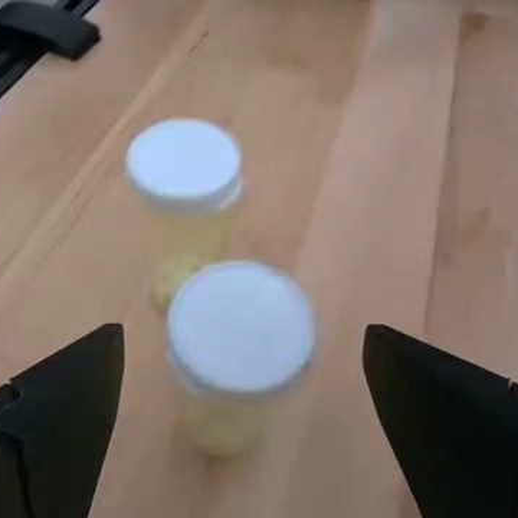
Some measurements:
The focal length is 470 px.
Q1. How far should the end effector advance along its axis to be level with the small bottle seen at x=184, y=153?
A1. About 0.7 inches.

Q2. Which way is the small bottle seen at x=184, y=153 from the fingertips, left or right, and how far?
A2. Approximately 0.6 inches left.

Q3. In the gripper frame, how far must I translate up or down so I'm aligned with the small bottle seen at x=184, y=153?
A3. Should be 1.6 inches up.

